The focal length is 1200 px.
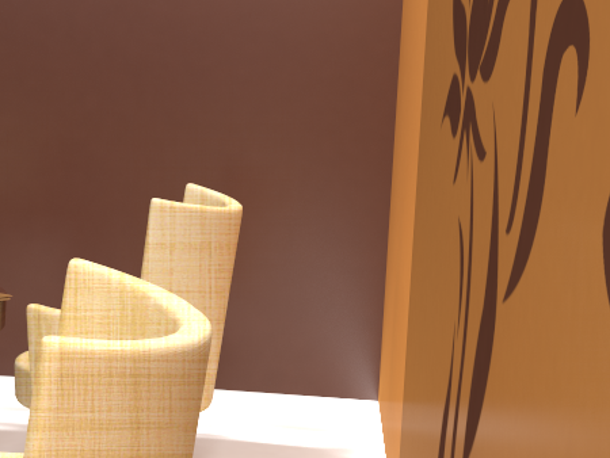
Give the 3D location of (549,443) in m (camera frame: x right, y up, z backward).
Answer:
(0.25, -0.22, -1.26)

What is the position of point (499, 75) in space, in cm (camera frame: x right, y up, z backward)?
(29, 23, -178)

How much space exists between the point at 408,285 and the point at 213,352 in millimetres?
646

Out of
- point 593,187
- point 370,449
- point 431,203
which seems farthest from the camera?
point 370,449

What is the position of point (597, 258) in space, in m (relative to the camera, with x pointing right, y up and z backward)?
(0.26, -0.02, -1.07)

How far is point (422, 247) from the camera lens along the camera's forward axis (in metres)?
3.13

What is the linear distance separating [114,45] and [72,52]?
0.58 feet

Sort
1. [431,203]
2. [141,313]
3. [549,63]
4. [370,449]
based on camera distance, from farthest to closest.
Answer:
[370,449]
[431,203]
[141,313]
[549,63]

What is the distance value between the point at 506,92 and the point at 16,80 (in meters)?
3.59

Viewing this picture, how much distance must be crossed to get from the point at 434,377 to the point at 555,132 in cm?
134

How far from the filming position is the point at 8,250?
5.02 meters

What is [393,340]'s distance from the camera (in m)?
4.19

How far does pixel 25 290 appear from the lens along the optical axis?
5.04 meters

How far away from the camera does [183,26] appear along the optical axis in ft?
16.2

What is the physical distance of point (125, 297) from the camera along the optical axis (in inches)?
79.5

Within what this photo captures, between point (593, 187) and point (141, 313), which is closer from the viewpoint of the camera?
point (593, 187)

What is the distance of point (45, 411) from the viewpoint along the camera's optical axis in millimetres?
1427

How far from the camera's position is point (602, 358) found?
3.40ft

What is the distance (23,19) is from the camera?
4925mm

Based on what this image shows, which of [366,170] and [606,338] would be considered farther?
[366,170]

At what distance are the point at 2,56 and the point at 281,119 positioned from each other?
3.92ft

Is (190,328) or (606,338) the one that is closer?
(606,338)

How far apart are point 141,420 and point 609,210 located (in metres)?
0.73
